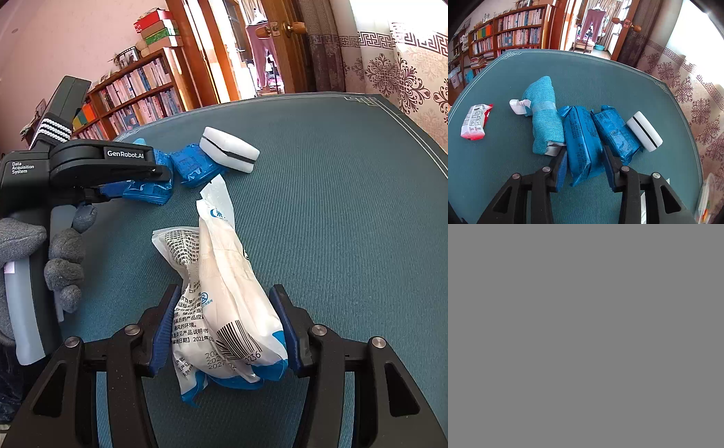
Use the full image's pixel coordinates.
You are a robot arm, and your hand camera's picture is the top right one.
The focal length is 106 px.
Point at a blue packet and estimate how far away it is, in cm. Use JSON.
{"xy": [580, 138], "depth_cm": 10.7}
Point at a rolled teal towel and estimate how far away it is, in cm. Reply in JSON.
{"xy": [544, 117], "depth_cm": 11.6}
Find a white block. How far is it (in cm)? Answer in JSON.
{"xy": [645, 131], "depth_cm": 13.4}
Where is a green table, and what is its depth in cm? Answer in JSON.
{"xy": [603, 81], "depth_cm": 25.2}
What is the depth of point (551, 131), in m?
0.111
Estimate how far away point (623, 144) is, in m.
0.136
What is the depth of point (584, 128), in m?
0.116
